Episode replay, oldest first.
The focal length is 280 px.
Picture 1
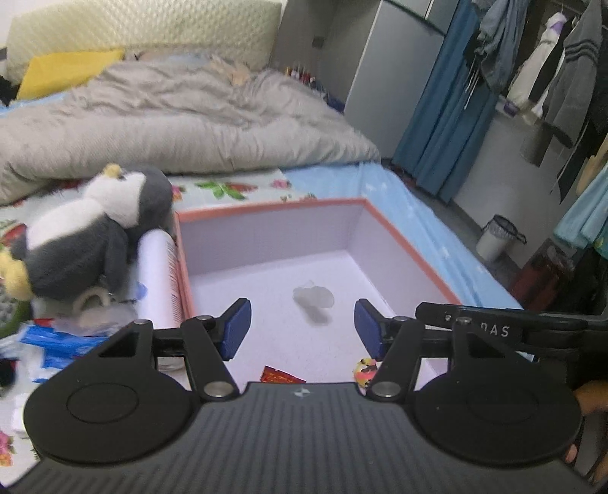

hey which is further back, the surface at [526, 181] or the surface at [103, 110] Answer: surface at [526, 181]
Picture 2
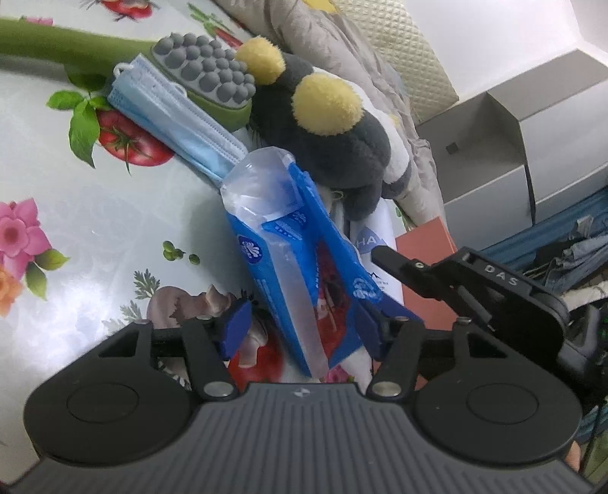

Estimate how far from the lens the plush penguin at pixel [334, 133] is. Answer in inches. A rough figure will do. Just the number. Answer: 8
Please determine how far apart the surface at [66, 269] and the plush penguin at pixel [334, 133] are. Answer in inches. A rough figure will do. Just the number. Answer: 8
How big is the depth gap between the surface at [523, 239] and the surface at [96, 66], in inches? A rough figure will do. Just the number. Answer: 72
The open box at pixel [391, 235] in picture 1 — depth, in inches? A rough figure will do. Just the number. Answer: 17
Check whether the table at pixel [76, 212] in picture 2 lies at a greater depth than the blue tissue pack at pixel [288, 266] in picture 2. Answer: No.
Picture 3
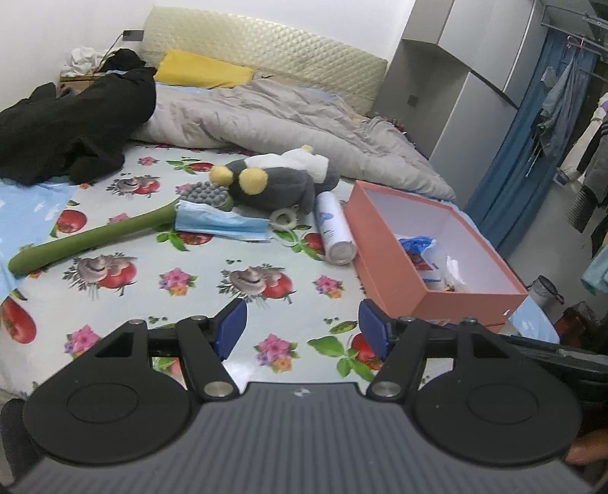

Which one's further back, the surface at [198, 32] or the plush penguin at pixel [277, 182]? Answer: surface at [198, 32]
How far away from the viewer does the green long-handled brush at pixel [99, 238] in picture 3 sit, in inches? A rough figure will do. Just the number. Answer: 15
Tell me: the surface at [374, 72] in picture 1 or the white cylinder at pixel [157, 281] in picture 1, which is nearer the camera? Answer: white cylinder at pixel [157, 281] in picture 1
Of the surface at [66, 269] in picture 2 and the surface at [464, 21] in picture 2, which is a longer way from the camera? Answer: surface at [464, 21] in picture 2
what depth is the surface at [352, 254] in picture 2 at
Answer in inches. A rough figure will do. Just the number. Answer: 7
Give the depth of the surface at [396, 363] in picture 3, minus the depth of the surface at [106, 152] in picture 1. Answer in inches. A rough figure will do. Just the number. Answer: -15
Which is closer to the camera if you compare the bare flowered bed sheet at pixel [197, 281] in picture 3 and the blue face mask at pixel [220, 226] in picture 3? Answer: bare flowered bed sheet
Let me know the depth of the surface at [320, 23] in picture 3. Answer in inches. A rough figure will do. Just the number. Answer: 66
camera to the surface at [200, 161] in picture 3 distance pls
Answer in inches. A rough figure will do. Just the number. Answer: 28
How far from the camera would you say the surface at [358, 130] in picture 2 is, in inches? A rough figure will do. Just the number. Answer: 8
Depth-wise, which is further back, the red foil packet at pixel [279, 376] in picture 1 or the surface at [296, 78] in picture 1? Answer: surface at [296, 78] in picture 1
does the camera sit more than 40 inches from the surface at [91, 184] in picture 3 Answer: No.
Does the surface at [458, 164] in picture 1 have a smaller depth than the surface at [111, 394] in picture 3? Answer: No.
